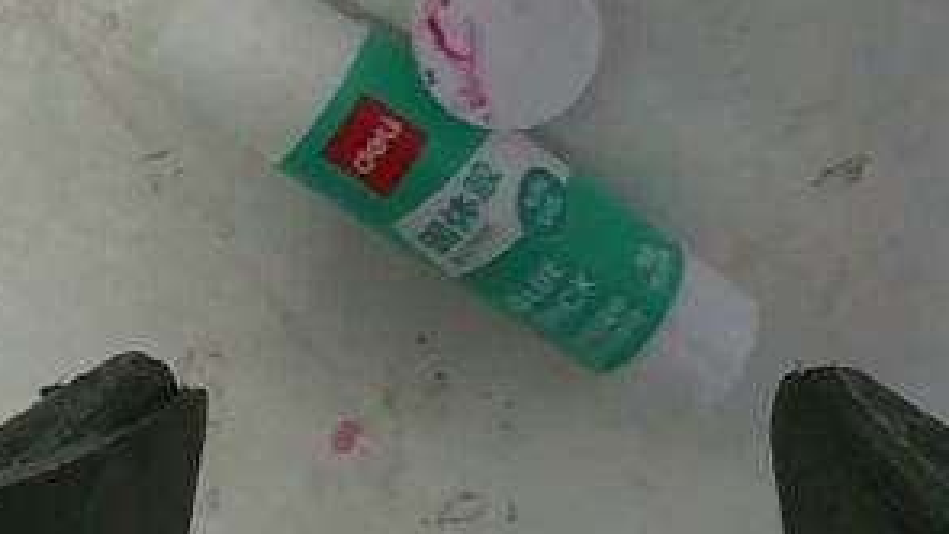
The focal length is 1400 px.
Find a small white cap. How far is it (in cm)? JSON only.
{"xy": [503, 33], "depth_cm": 14.7}
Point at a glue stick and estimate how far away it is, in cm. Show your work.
Position in the image: (294, 75)
Edges: (187, 0), (741, 369)
Size in the image = √((741 - 187)² + (369 - 0)²) = 666 px
True size ≈ 7.8 cm
Depth = focal length × true size / size in the image = 1400 × 7.8 / 666 = 16.4 cm
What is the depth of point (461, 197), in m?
0.156
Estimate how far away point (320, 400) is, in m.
0.189
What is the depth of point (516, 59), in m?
0.148
